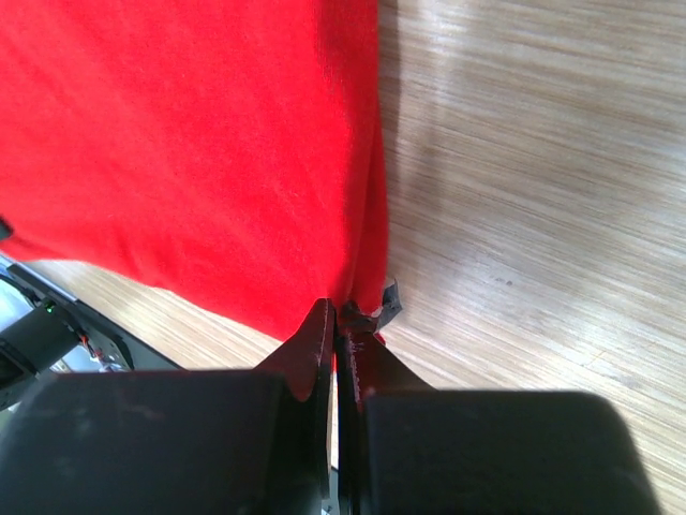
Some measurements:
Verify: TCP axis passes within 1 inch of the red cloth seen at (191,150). no
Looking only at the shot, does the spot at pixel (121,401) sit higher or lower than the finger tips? lower
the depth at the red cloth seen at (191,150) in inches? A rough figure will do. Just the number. 6
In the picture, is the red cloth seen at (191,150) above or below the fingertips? above
